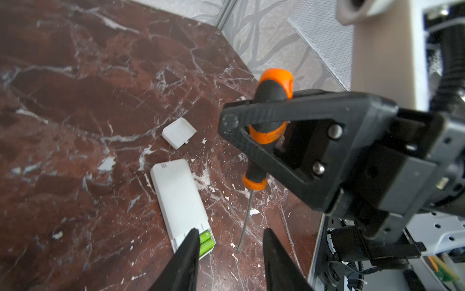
Drawing a vertical line through the open white remote near (180, 199), how many of the orange-black screwdriver near (274, 85) and the open white remote near (180, 199) lie strictly to its left in the picture: one or none?
(a) one
(b) none

b

To grab the open white remote near (180, 199) from the side while staying clear of the orange-black screwdriver near (274, 85), approach from its right or left side, camera's view?
(a) right
(b) left

b

